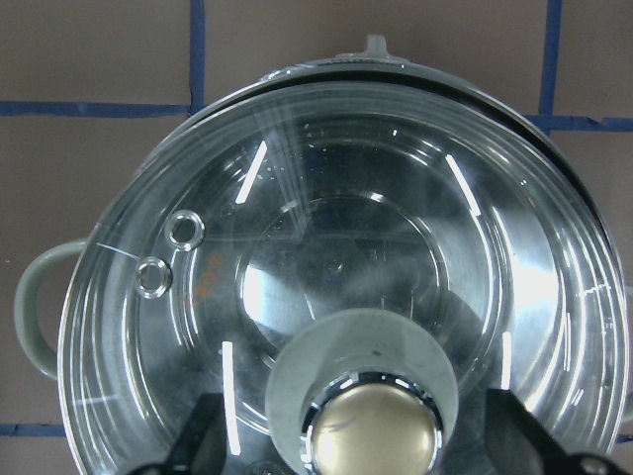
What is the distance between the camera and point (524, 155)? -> 180 millimetres
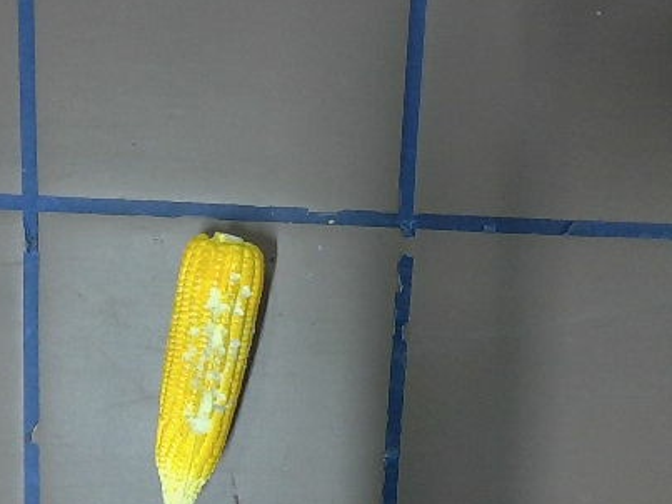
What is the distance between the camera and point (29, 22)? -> 470 millimetres
